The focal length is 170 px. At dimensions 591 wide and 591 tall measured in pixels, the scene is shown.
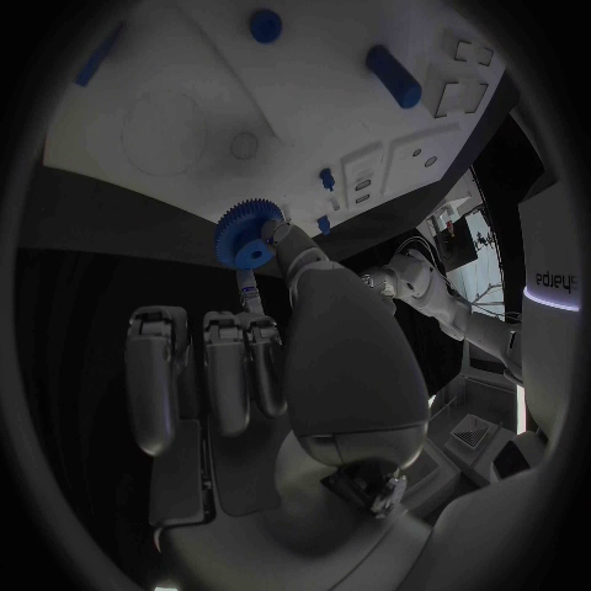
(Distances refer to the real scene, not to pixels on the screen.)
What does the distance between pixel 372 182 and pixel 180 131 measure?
23.3 centimetres

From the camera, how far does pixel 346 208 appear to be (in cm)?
27.3

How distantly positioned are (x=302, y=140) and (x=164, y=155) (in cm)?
11.4

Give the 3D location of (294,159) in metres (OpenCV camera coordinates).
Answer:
(0.004, -0.108, 0.143)

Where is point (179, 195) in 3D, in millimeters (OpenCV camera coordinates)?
(-106, -77, 126)

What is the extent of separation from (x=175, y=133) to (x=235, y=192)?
8.4 centimetres

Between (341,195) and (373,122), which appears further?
(341,195)

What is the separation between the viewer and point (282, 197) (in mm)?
193

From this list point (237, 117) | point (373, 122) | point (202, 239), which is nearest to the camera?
point (237, 117)

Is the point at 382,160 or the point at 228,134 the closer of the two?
the point at 228,134

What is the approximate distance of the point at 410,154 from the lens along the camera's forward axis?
0.501ft

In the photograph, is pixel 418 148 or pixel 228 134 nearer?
pixel 228 134

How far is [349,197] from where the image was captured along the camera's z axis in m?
0.225

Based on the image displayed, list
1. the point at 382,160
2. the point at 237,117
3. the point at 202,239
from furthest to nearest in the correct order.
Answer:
the point at 202,239
the point at 382,160
the point at 237,117

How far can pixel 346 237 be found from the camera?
1.373 ft

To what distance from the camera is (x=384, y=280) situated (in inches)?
13.32

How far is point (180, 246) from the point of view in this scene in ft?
0.663

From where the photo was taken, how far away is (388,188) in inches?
8.93

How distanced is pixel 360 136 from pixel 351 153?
0.072ft

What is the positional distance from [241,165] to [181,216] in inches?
3.31

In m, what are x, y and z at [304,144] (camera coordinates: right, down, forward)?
(0.013, -0.111, 0.129)

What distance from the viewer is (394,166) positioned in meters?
0.174

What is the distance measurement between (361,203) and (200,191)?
9.62 inches
